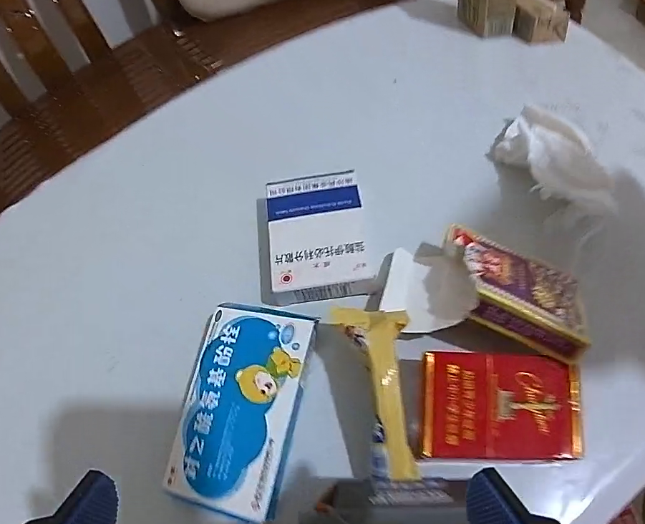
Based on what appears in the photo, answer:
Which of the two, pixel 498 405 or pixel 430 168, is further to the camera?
pixel 430 168

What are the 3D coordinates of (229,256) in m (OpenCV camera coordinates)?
(-0.062, -0.004, 0.292)

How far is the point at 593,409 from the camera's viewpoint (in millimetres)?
213

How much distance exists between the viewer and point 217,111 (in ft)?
1.247

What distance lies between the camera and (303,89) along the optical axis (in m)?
0.380

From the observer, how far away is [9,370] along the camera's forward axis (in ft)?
0.883

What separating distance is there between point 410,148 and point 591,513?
276mm

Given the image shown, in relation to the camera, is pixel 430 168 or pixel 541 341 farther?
pixel 430 168

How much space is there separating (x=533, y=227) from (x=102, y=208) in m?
0.334

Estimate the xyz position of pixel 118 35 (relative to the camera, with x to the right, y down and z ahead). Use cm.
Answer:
(-53.5, -65.9, 101.1)

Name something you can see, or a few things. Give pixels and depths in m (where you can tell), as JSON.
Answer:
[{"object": "blue band", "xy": [315, 202]}, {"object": "red cigarette pack", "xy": [502, 406], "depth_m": 0.198}, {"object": "yellow snack wrapper", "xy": [384, 391], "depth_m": 0.193}, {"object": "blue medicine box", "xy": [238, 413], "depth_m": 0.215}, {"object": "purple-and-gold cigarette pack", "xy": [527, 291], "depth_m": 0.210}]

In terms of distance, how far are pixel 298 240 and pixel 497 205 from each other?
0.464 feet

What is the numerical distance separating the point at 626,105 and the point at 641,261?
191mm

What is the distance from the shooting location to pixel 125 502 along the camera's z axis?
0.213 meters

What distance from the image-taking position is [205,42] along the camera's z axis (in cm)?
89.7

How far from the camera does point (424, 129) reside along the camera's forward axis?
1.098ft

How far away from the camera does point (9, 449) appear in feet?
0.771

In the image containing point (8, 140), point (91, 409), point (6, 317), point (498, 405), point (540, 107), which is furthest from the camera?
point (8, 140)
